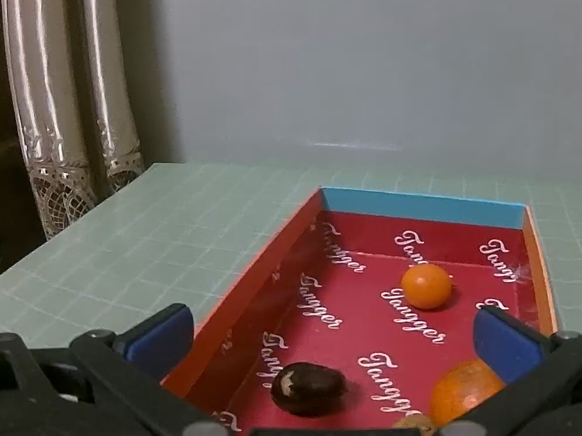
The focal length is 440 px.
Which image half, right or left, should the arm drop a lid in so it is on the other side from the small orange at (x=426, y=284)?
left
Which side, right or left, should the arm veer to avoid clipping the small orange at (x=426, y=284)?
left
